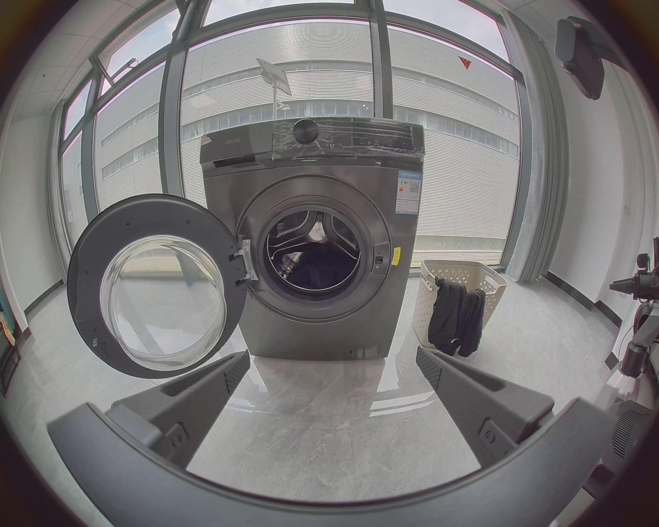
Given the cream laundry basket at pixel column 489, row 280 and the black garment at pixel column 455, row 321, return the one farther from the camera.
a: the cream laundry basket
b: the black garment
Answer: a
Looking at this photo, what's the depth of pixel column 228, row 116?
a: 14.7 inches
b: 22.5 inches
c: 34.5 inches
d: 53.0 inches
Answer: c
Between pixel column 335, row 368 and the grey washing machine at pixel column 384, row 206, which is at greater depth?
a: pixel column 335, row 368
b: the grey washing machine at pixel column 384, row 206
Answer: a
